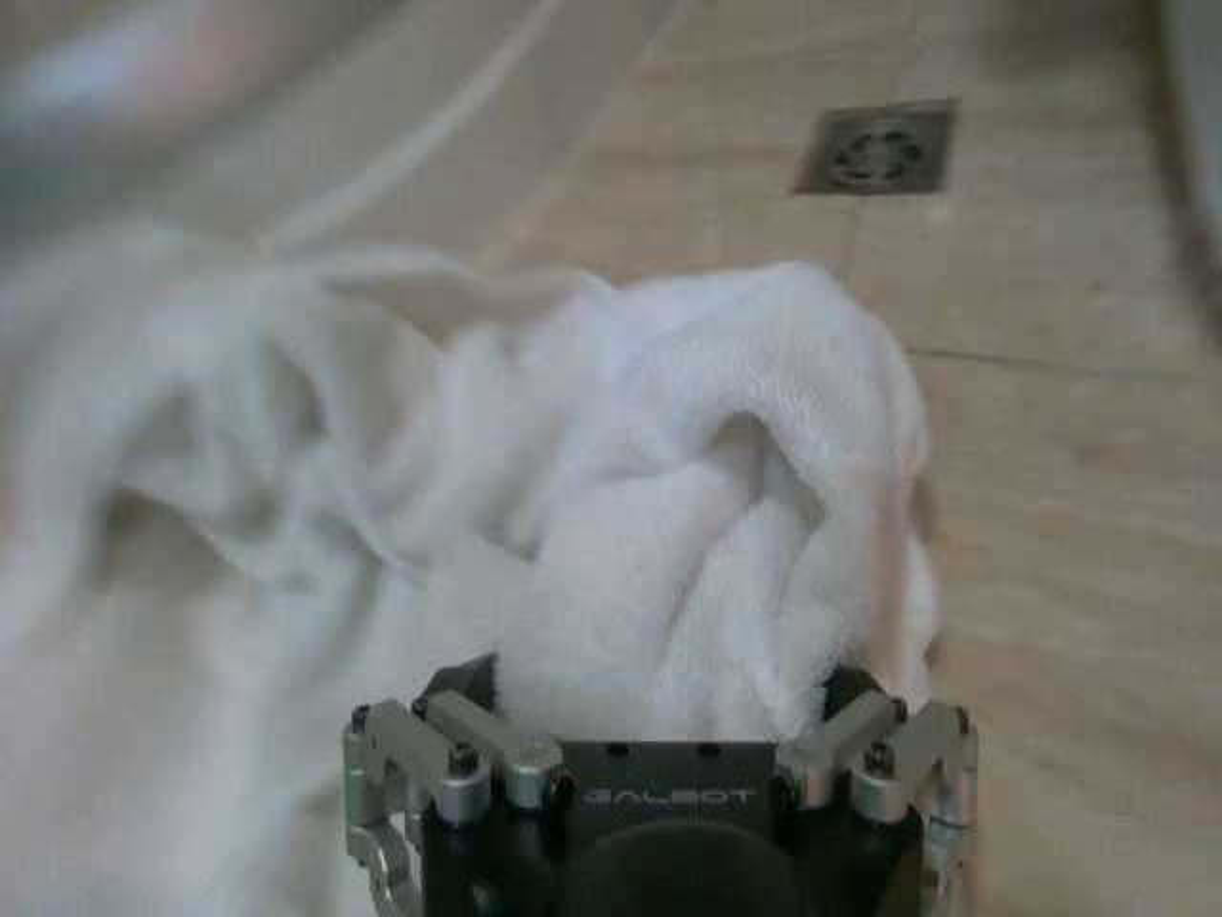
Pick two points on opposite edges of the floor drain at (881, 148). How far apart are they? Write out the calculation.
Physical size ≈ 9.7 cm
Endpoints: (812, 148), (948, 148)
Size in the image = 948 − 812 = 136 px
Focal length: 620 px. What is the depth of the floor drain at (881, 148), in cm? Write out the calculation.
Depth = focal length × physical size ÷ size in the image = 620 × 9.7 ÷ 136 = 44.2 cm
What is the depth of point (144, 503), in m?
0.317
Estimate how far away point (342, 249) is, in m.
0.454
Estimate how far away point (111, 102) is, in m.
0.378
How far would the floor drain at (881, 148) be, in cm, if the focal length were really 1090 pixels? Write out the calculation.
Depth = focal length × physical size ÷ size in the image = 1090 × 9.7 ÷ 136 = 77.7 cm
